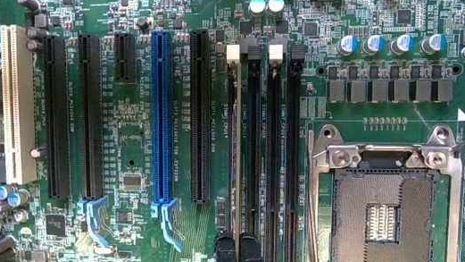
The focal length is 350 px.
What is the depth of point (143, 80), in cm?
19.4
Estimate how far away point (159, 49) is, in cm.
18.4
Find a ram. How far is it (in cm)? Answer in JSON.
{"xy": [237, 147], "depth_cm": 18.5}
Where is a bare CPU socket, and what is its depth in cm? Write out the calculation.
Pixel: (378, 213)
Opposite edges: (333, 221), (429, 224)
Span in pixels = sqrt((429 - 333)^2 + (224 - 221)^2) = 96 px
Physical span ≈ 4.9 cm
Distance = focal length * physical span / span in pixels = 350 * 4.9 / 96 = 17.9 cm
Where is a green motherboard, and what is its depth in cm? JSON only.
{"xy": [133, 156], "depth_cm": 19.8}
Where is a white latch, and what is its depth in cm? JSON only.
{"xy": [234, 54], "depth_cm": 17.0}
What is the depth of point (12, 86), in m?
0.190
